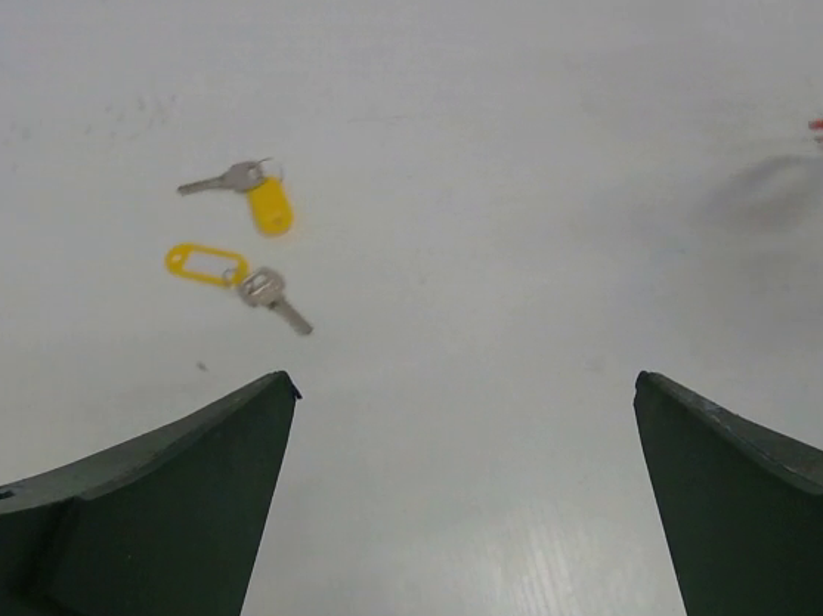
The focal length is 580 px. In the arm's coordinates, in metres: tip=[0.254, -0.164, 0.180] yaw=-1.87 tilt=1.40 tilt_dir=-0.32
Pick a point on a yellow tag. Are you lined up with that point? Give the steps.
Yellow tag: at (185, 256)
Spot straight below the gripper: (425, 512)
Gap right in the picture ≈ -0.149 m
Gap up in the picture ≈ 0.141 m
Picture right, in the arm's axes = (cos(yaw), sin(yaw)) = (cos(-1.87), sin(-1.87)) = (-0.295, -0.956)
Picture up, in the arm's axes = (-sin(yaw), cos(yaw)) = (0.956, -0.295)
Move = gap right × picture right + gap up × picture up = -0.149 × (-0.295, -0.956) + 0.141 × (0.956, -0.295) = (0.179, 0.101) m
Goal = tip + move = (0.254, -0.164) + (0.179, 0.101) = (0.433, -0.063) m
Distance to move = √(0.179² + 0.101²) = 0.206 m
Lined up (within 0.02 m)? 0.206 ≥ 0.02, so no
